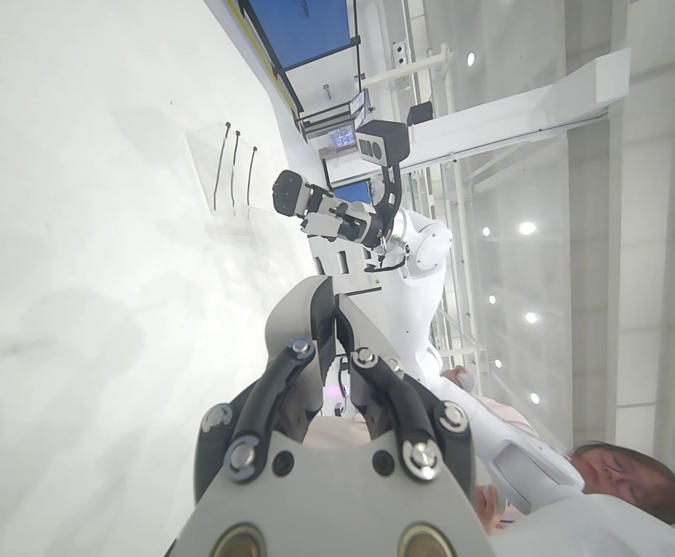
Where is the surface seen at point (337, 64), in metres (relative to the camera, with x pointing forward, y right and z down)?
(2.806, 0.127, -2.559)

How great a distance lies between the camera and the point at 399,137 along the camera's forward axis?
24.9cm

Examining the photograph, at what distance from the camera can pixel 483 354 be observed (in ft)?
14.152

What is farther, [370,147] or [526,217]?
[526,217]

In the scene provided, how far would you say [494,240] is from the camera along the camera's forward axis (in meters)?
3.586

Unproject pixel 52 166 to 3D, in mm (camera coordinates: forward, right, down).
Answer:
(141, -165, -68)

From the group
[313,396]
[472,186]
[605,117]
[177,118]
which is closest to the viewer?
[313,396]

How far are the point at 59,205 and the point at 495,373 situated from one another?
5.341m

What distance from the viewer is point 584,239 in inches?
98.07

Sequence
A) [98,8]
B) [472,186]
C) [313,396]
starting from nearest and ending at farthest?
[313,396], [98,8], [472,186]

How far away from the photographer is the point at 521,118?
2.369 m

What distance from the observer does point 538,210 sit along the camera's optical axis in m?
2.838

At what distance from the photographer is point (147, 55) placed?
228 mm

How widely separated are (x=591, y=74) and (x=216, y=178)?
3097mm

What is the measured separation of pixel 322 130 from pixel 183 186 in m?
3.763

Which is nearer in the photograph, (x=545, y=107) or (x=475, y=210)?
(x=545, y=107)

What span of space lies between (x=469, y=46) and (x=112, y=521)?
15.662 feet

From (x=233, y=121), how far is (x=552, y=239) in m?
3.673

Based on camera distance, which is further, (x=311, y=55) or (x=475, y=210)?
(x=475, y=210)

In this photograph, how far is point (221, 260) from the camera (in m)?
0.298

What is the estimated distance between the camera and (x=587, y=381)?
278.1cm

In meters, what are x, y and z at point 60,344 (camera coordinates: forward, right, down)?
(0.134, -0.151, 0.037)

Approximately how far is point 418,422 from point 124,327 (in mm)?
202
